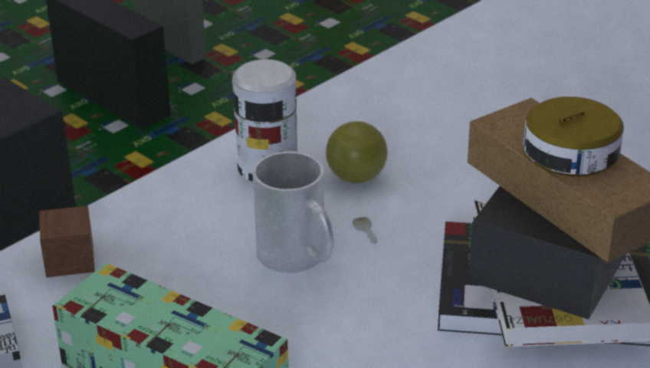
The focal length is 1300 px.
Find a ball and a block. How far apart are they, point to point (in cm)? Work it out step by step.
Ball: pixel (356, 152), depth ≈ 136.1 cm
Block: pixel (67, 241), depth ≈ 125.5 cm
Difference in the image plane ≈ 29.5 cm
Depth difference = 136.1 − 125.5 = 10.6 cm
Distance = √(difference in the image plane² + depth difference²) = √(29.5² + 10.6²) = 31.3 cm
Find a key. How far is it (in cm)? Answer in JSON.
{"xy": [365, 227], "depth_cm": 133.4}
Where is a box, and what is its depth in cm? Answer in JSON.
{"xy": [563, 200], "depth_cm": 112.9}
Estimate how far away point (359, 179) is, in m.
1.378
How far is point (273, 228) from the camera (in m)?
1.252
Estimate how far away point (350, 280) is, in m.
1.268
